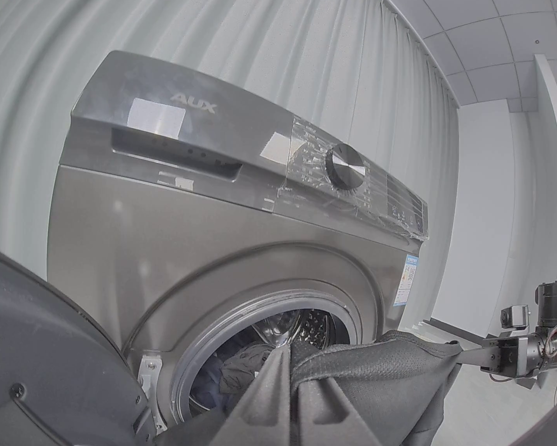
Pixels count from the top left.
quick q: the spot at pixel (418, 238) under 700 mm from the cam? Yep
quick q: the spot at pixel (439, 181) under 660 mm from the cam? Nope
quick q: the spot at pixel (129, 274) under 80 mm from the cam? Nope
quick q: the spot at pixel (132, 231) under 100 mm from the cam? Nope
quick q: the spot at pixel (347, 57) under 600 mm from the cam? Nope
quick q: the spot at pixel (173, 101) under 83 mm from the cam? Nope
